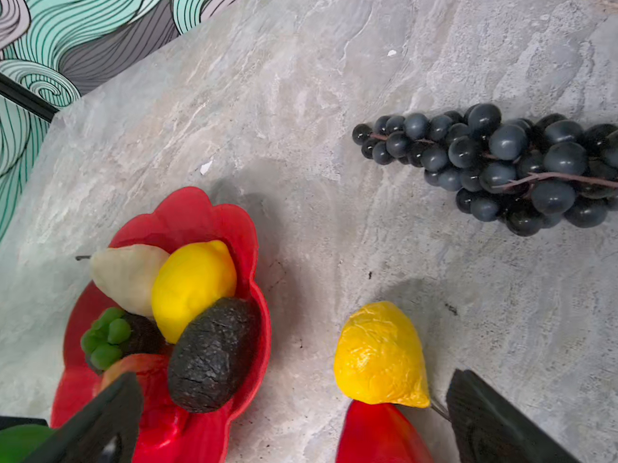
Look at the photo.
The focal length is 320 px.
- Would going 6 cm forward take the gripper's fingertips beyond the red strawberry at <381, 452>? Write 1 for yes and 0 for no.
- 1
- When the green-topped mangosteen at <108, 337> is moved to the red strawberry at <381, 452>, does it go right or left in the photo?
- Right
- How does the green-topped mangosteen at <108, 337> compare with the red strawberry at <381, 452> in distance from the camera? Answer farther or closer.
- Farther
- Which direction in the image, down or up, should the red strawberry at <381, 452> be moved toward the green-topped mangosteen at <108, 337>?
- Up
